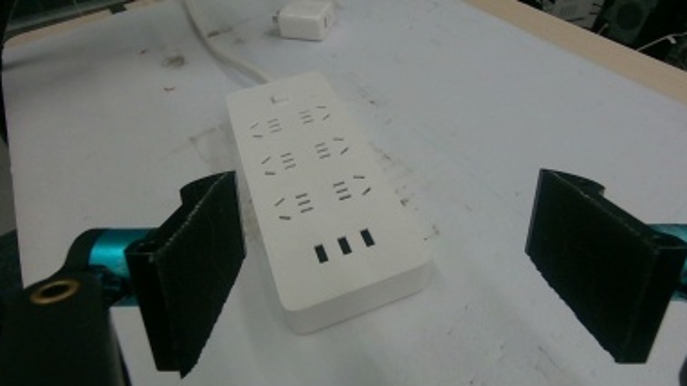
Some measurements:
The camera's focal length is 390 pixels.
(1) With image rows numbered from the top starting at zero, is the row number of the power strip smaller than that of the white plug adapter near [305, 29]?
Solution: no
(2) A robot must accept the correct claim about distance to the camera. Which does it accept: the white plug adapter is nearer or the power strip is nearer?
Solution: the power strip is nearer
